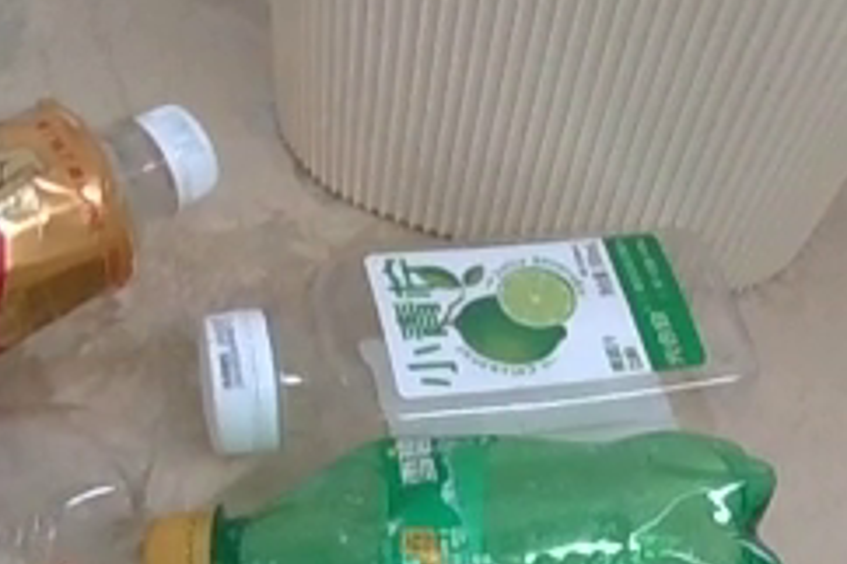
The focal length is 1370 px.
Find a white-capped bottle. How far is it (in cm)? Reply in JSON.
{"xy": [607, 331], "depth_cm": 40.2}
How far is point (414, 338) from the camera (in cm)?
38.5
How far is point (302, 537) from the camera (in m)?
0.34
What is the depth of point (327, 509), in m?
0.35
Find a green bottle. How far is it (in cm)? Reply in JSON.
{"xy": [428, 551], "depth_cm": 33.5}
